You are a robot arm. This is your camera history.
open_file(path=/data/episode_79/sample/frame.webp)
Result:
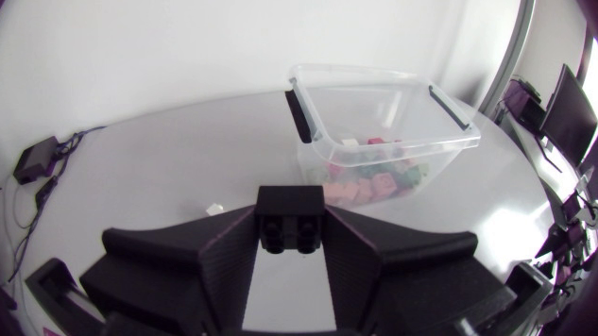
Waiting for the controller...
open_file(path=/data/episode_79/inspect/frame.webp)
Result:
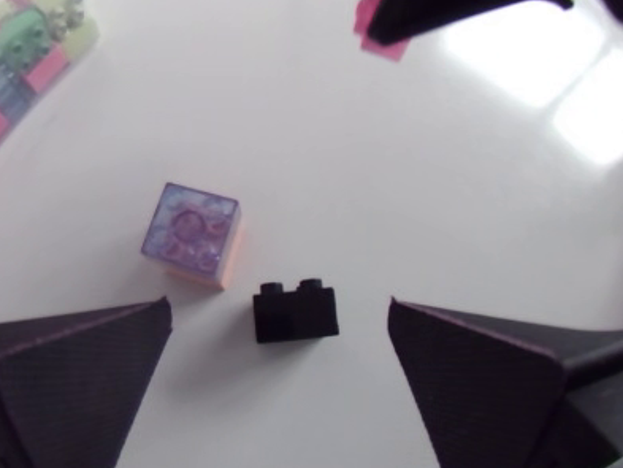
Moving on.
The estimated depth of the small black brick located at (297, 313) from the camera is 13 centimeters.
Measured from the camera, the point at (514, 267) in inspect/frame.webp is 19 centimeters away.
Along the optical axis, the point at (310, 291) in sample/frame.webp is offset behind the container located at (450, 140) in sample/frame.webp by 4 centimeters.
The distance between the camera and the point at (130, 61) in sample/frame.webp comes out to 34 centimeters.
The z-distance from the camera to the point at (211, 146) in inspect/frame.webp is 18 centimeters.
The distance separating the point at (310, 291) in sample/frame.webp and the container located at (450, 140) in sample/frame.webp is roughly 27 centimeters.
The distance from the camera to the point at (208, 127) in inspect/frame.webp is 19 centimeters.
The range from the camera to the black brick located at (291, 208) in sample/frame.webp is 9 centimeters.
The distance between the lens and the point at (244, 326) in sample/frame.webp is 22 centimeters.
